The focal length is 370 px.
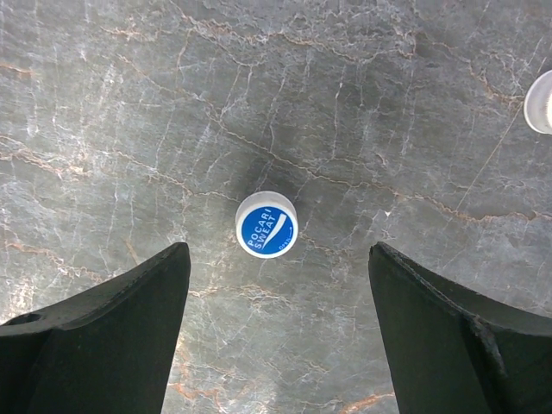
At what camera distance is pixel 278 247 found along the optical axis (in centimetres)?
17.8

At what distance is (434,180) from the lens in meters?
0.188

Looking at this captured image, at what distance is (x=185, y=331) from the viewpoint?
20.7 cm

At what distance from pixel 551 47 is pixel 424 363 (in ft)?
0.543

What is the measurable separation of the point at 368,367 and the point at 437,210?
4.16 inches

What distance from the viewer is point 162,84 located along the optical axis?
164 mm

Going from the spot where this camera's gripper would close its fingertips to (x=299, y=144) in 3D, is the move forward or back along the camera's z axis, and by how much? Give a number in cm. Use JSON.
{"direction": "forward", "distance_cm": 2.7}

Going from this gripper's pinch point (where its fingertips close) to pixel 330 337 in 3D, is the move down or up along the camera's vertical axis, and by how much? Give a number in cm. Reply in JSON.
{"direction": "down", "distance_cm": 5.9}

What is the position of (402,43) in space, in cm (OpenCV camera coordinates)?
(5.7, -7.3, 16.5)

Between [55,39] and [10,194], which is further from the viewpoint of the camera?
[10,194]

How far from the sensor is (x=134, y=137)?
171mm

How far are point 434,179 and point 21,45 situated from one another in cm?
19.6

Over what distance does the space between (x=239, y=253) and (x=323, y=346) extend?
0.258 ft

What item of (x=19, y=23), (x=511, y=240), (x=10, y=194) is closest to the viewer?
(x=19, y=23)

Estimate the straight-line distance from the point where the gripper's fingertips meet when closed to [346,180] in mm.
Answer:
57

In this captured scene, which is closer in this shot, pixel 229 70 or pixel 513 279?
pixel 229 70

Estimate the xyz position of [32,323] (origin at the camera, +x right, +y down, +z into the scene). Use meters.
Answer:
(-0.047, 0.022, 0.072)

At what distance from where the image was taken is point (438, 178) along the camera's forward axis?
188 mm

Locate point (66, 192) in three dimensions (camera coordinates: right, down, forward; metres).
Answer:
(-0.099, -0.007, 0.177)

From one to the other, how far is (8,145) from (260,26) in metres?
0.124

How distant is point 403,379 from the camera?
10.8cm

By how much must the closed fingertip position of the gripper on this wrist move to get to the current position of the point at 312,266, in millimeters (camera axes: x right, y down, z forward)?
(18, 14, 50)

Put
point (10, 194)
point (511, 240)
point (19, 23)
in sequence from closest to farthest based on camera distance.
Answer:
point (19, 23), point (10, 194), point (511, 240)

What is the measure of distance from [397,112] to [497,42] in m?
0.054

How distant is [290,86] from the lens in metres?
0.168

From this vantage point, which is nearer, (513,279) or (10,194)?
(10,194)

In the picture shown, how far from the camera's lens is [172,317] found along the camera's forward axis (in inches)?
5.01
